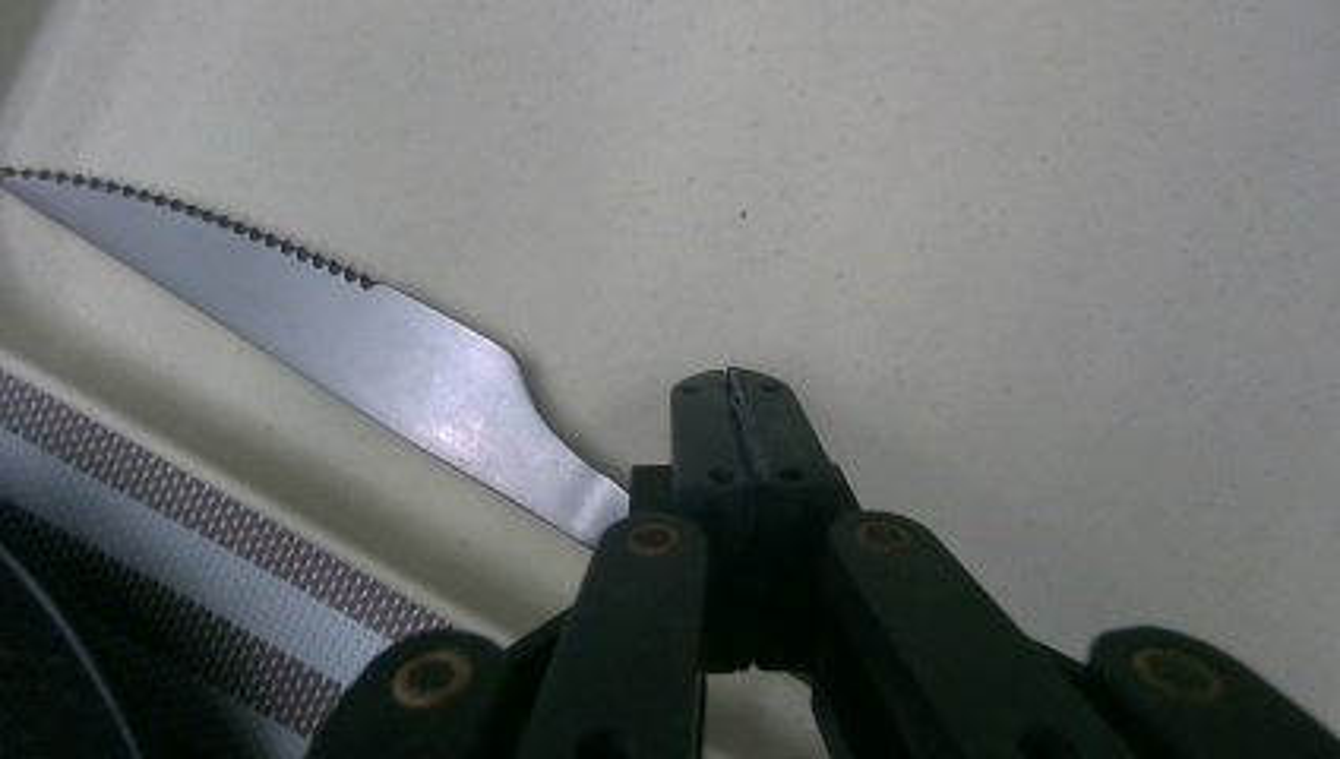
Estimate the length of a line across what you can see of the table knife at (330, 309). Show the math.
Physical span ≈ 1.9 cm
Edge pixels: (297, 367), (353, 272)
Apparent span = √((353 - 297)² + (367 - 272)²) = 110 px
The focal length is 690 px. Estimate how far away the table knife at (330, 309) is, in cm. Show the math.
Distance from the camera = focal length · physical span / apparent span = 690 · 1.9 / 110 = 11.9 cm
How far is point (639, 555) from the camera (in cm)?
6.8
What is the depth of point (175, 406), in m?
0.119
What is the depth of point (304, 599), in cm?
12.0
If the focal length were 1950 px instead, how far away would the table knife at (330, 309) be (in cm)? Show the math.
Distance from the camera = focal length · physical span / apparent span = 1950 · 1.9 / 110 = 33.7 cm
